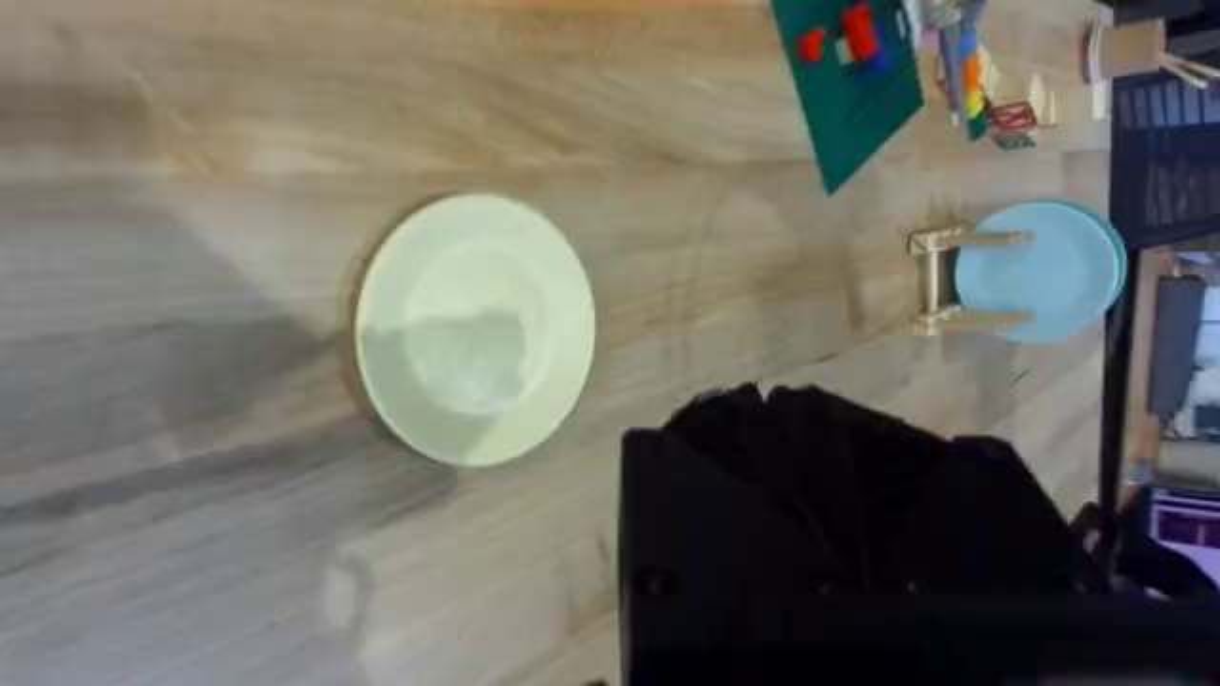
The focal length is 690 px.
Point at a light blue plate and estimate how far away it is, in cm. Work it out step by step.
Location: (1053, 277)
Opposite edges: (986, 218), (1093, 318)
Apparent span = sqrt((1093 - 986)^2 + (318 - 218)^2) = 146 px
Actual span: about 11.3 cm
Distance from the camera = focal length * actual span / apparent span = 690 * 11.3 / 146 = 53.4 cm
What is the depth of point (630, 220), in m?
0.355
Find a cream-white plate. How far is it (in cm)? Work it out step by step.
Location: (477, 326)
Opposite edges: (474, 195), (474, 465)
Apparent span = 465 - 195 = 270 px
Actual span: about 11.3 cm
Distance from the camera = focal length * actual span / apparent span = 690 * 11.3 / 270 = 28.9 cm
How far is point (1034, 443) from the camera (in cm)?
80.6
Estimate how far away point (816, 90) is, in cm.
45.6
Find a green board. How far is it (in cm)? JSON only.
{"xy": [858, 103], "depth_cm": 49.0}
